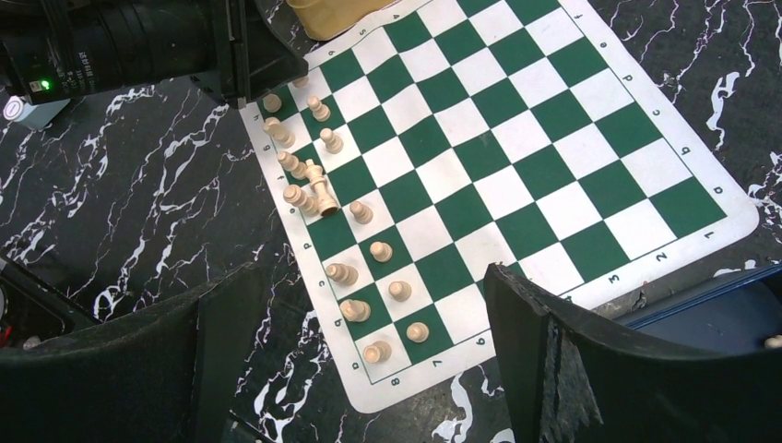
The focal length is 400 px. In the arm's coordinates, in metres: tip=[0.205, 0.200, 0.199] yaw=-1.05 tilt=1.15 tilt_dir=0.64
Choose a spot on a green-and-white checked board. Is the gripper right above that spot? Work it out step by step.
Green-and-white checked board: pixel (522, 161)
Spot straight below the gripper: (438, 305)
Gap right in the picture ≈ 0.075 m
Gap up in the picture ≈ 0.116 m
Picture right, in the arm's axes = (cos(yaw), sin(yaw)) = (cos(-1.05), sin(-1.05)) = (0.498, -0.867)
Picture up, in the arm's axes = (-sin(yaw), cos(yaw)) = (0.867, 0.498)
Move = gap right × picture right + gap up × picture up = 0.075 × (0.498, -0.867) + 0.116 × (0.867, 0.498) = (0.138, -0.007) m
Target = tip + move = (0.205, 0.200) + (0.138, -0.007) = (0.343, 0.193) m
Length of the move = √(0.138² + (-0.007)²) = 0.138 m
Lined up (within 0.02 m)? 0.138 ≥ 0.02, so no
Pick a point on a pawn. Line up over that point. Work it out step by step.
Pawn: pixel (381, 251)
Spot straight below the gripper: (438, 305)
Gap right in the picture ≈ -0.041 m
Gap up in the picture ≈ 0.042 m
Picture right, in the arm's axes = (cos(yaw), sin(yaw)) = (cos(-1.05), sin(-1.05)) = (0.498, -0.867)
Picture up, in the arm's axes = (-sin(yaw), cos(yaw)) = (0.867, 0.498)
Move = gap right × picture right + gap up × picture up = -0.041 × (0.498, -0.867) + 0.042 × (0.867, 0.498) = (0.016, 0.056) m
Target = tip + move = (0.205, 0.200) + (0.016, 0.056) = (0.221, 0.256) m
Length of the move = √(0.016² + 0.056²) = 0.058 m
Lined up before moving (within 0.02 m)? 0.058 ≥ 0.02, so no
